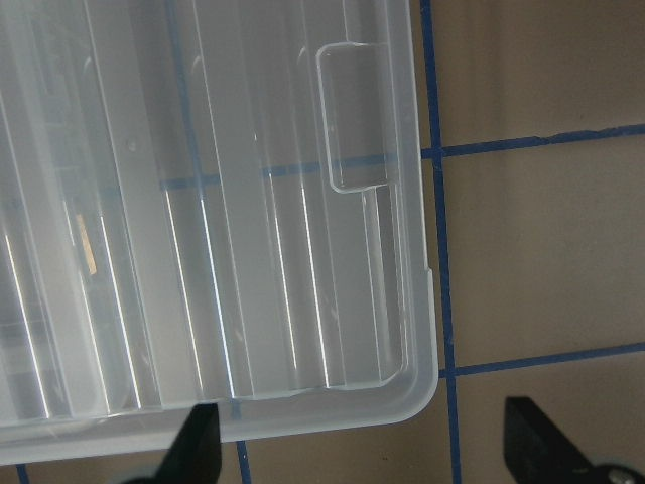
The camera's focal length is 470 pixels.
Guess how far pixel 556,68 is from the lens.
A: 94.7 cm B: 45.6 cm C: 196.8 cm
B
Guess how far pixel 283,116 is from the lens.
A: 45.2 cm B: 26.5 cm C: 15.6 cm
A
Guess how far pixel 133,172 is from the lens.
A: 30.4 cm B: 45.3 cm
B
